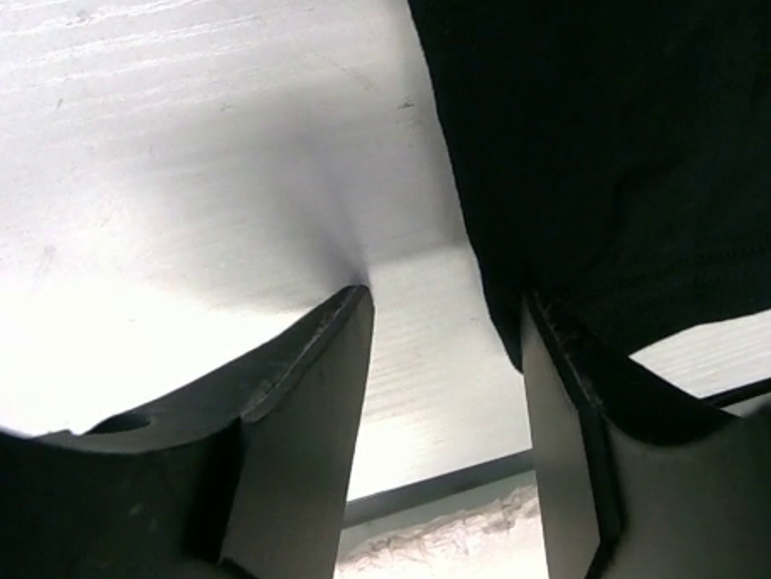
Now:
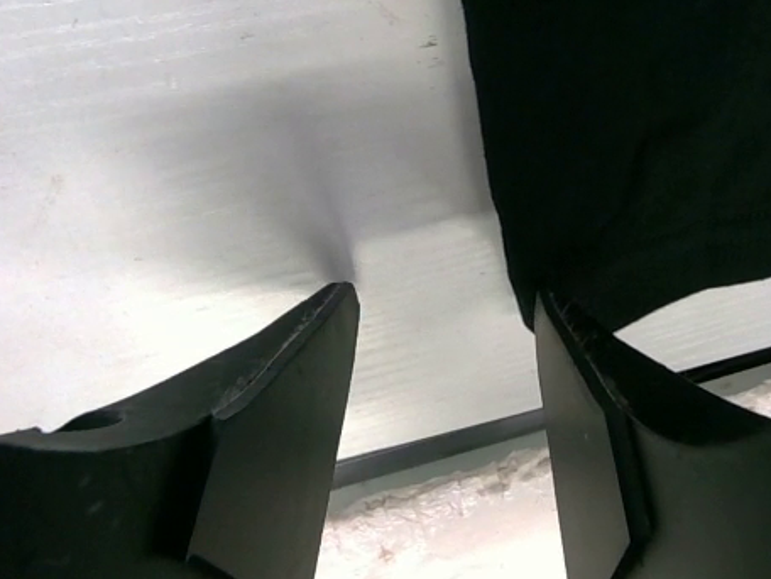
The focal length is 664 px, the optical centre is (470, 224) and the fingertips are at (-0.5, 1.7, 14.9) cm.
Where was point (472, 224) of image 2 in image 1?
[460, 259]
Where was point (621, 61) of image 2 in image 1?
[592, 109]
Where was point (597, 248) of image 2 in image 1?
[584, 286]
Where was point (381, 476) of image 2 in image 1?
[386, 516]
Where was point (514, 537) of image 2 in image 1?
[520, 574]
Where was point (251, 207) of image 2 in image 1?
[252, 248]
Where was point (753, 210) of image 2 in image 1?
[740, 247]
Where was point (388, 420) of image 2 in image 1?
[393, 459]
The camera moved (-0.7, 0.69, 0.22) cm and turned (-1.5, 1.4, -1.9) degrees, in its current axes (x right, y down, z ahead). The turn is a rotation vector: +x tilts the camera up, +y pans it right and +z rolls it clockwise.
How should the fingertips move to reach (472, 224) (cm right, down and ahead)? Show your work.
In image 1: (460, 259)
Lens distortion: small
Corrected for the turn = (460, 259) rotated by (1.5, -1.4, 1.9) degrees = (443, 241)
Parallax in x = 443 − 472 = -29 px
Pixels from centre = 443 − 470 = -27 px
Depth = (focal length × move right − pixels from centre × move ahead) / parallax = (664 × (-0.7) − (-27) × 0.22) / (-29) = (-464.8 − (-5.94)) / (-29) = -458.86 / (-29) = 15.8 cm
Right of the camera = (x − centre x) × depth / focal length = (472 − 470) × 15.8 / 664 = 0.0 cm
Down from the camera = (y − centre y) × depth / focal length = (224 − 224) × 15.8 / 664 = 0.0 cm
Offset = (right, down, depth) − fingertips = (0.0, 0.0, 15.8) − (-0.5, 1.7, 14.9) = (0.5, -1.7, 0.9) cm
If I closed now, would that point be between the fingertips? no
